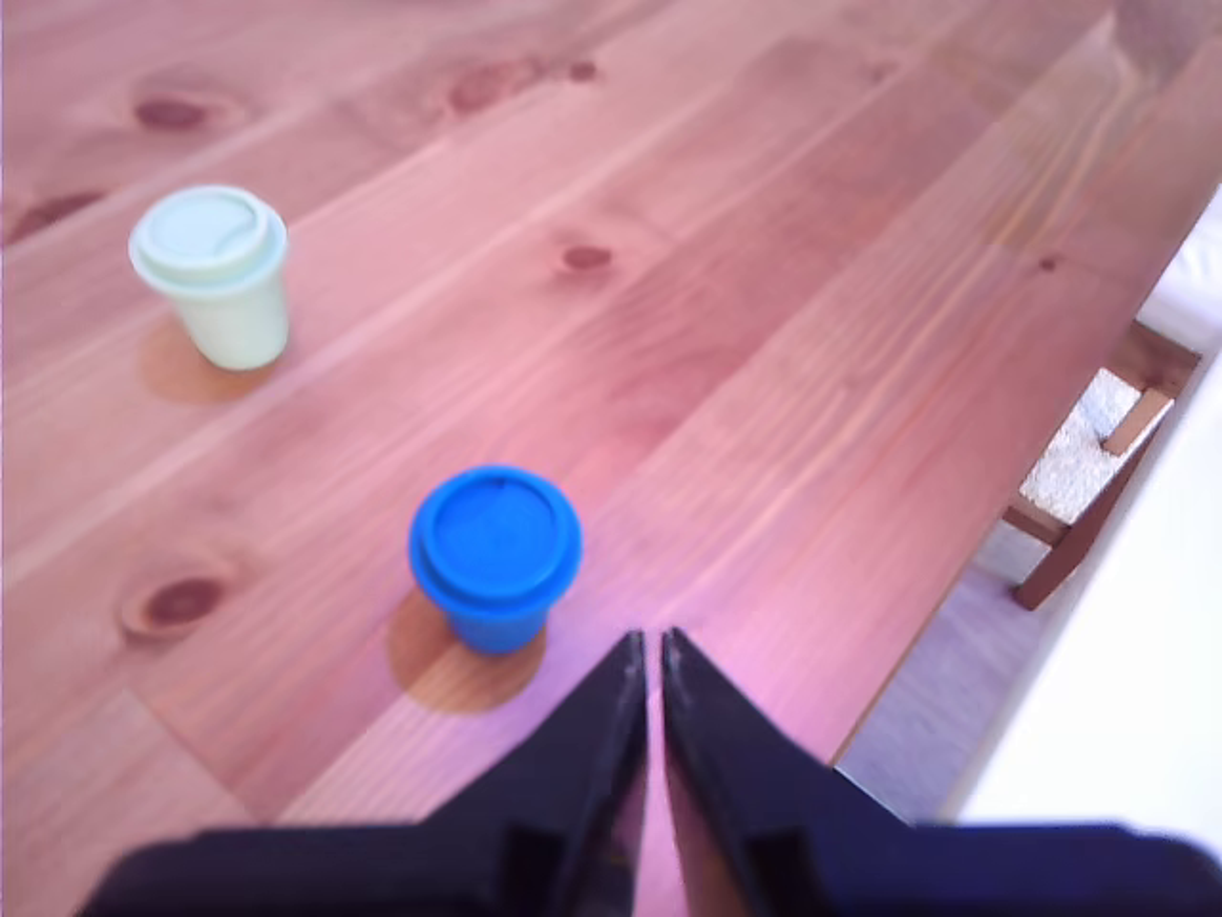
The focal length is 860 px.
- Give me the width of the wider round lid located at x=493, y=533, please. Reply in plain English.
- The wider round lid located at x=493, y=533: about 1.4 inches.
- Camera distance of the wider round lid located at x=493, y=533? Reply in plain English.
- Looks like 7.1 inches.
